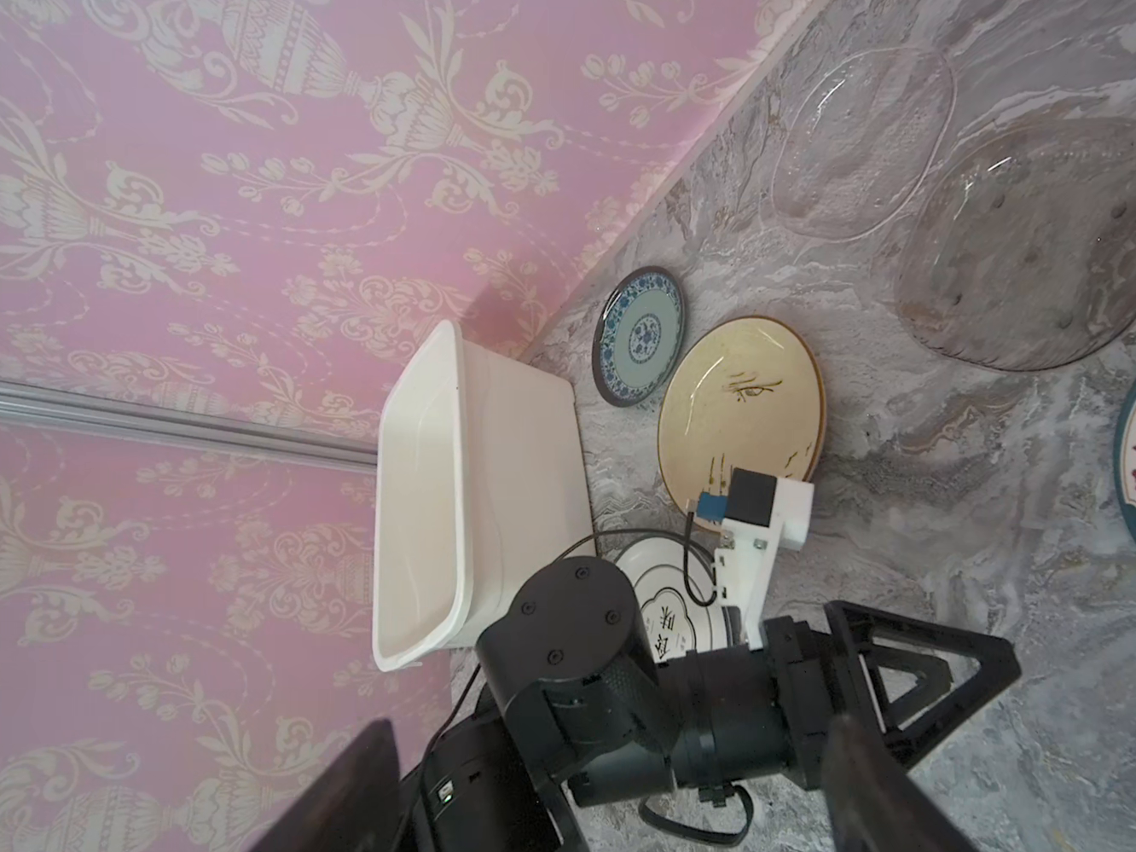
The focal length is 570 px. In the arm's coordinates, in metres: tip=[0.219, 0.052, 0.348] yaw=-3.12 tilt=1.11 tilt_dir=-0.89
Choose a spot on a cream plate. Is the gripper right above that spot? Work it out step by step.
Cream plate: at (741, 413)
Going straight down, the gripper lands at: (1113, 677)
Error right in the image: about -0.217 m
Error up in the image: about 0.196 m
Image right, in the arm's axes = (cos(yaw), sin(yaw)) = (cos(-3.12), sin(-3.12)) = (-1.000, -0.022)
Image up, in the arm's axes = (-sin(yaw), cos(yaw)) = (0.022, -1.000)
Move = error right * image right + error up * image up = -0.217 * (-1.000, -0.022) + 0.196 * (0.022, -1.000) = (0.221, -0.191) m
New position = tip + move = (0.219, 0.052) + (0.221, -0.191) = (0.440, -0.139) m
Distance to move = sqrt(0.221^2 + (-0.191)^2) = 0.292 m
Lined up (within 0.02 m)? 0.292 >= 0.02, so no
